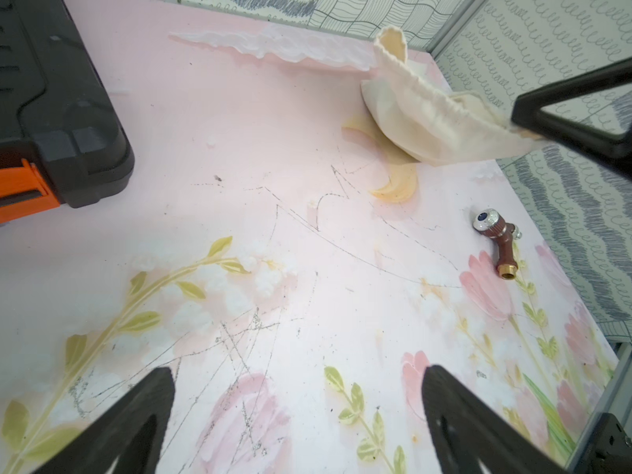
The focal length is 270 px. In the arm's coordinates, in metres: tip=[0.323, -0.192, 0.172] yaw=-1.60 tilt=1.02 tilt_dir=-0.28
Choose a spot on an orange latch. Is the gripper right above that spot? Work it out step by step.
Orange latch: at (7, 193)
Where the gripper would land: (229, 383)
Gap right in the picture: about -0.162 m
Gap up in the picture: about 0.099 m
Picture right, in the arm's axes = (cos(yaw), sin(yaw)) = (cos(-1.60), sin(-1.60)) = (-0.029, -1.000)
Picture up, in the arm's axes = (-sin(yaw), cos(yaw)) = (1.000, -0.029)
Move = gap right * picture right + gap up * picture up = -0.162 * (-0.029, -1.000) + 0.099 * (1.000, -0.029) = (0.104, 0.159) m
Target = tip + move = (0.323, -0.192) + (0.104, 0.159) = (0.427, -0.033) m
Distance to move = sqrt(0.104^2 + 0.159^2) = 0.190 m
Lined up (within 0.02 m)? 0.190 >= 0.02, so no
